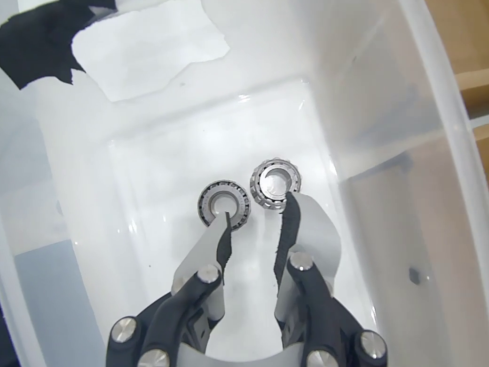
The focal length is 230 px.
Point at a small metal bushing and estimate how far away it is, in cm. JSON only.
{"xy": [275, 177], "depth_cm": 16.6}
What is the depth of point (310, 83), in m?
0.173
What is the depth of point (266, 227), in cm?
17.7
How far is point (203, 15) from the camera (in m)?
0.104
